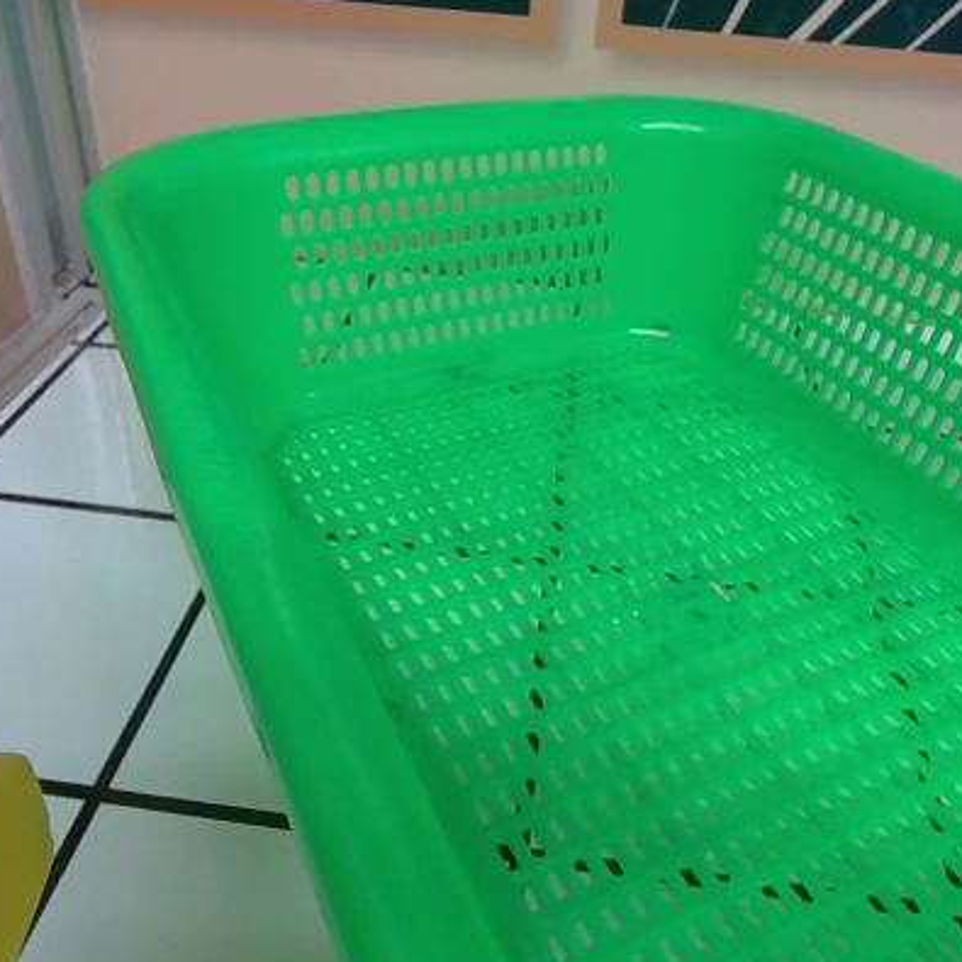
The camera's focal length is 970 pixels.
> Determine how far the end effector tips are from the green basket at (680, 481). (in inches) Return JSON.
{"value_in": 9.7}
